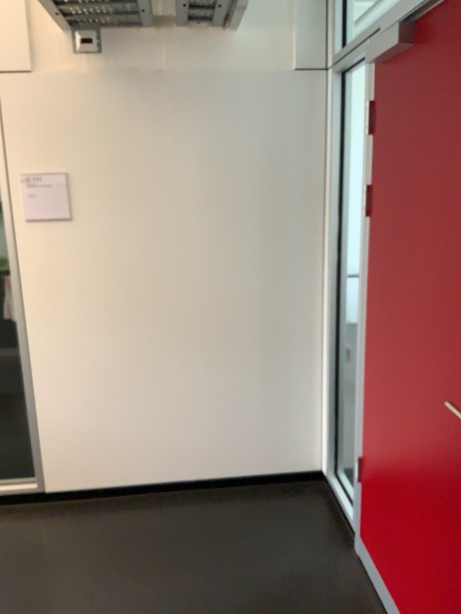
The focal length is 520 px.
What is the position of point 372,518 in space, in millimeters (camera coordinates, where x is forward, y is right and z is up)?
(2074, 570, -872)

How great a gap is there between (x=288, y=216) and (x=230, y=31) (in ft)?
2.91

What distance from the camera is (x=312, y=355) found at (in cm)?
276

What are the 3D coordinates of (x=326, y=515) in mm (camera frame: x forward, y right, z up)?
(2580, 483, -1073)

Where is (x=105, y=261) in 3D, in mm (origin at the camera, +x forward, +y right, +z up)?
(2535, -605, 190)

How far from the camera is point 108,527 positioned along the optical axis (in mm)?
2539

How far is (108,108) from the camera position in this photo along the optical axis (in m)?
2.39

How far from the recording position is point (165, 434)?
2768mm

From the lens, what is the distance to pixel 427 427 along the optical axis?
5.11 ft

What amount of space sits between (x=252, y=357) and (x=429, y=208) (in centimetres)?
143

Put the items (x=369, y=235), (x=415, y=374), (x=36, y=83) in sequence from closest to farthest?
1. (x=415, y=374)
2. (x=369, y=235)
3. (x=36, y=83)

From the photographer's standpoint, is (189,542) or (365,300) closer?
(365,300)

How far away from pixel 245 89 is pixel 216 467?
1963 millimetres

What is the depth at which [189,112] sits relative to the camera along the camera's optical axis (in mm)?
2434

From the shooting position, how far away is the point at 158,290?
2.60 m

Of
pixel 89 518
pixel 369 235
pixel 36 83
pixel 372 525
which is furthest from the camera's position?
pixel 89 518

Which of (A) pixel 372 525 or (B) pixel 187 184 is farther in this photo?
(B) pixel 187 184

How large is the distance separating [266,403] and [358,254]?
0.92m

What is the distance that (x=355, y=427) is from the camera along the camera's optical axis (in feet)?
7.31

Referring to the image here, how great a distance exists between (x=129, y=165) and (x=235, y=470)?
1.70 meters

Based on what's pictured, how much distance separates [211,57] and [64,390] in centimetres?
178

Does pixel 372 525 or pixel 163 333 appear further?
pixel 163 333

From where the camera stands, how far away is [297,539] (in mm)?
2418
